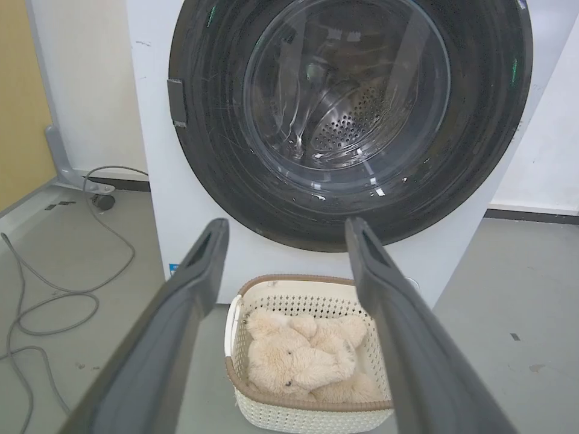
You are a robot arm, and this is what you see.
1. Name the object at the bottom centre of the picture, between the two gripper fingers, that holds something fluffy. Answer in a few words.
A cream basket with a brown rim
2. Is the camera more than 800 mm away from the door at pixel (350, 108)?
No.
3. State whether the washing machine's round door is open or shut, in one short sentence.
The washing machine's round door is shut.
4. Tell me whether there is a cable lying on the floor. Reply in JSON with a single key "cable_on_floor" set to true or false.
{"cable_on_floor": true}
